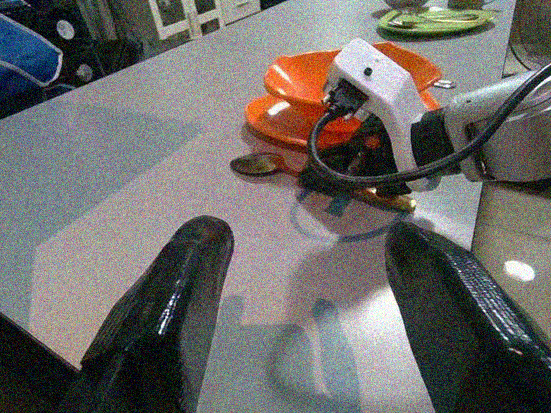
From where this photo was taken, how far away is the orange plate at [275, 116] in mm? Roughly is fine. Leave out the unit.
407
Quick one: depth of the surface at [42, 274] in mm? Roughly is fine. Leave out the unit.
262
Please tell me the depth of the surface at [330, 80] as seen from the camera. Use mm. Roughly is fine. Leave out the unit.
223
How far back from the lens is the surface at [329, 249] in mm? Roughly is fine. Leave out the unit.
252
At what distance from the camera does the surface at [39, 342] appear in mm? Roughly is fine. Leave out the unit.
215
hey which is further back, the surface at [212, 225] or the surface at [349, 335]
surface at [349, 335]
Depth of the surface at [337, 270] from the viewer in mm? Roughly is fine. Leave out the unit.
237
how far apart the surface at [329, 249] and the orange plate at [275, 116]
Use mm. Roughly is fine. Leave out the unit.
210
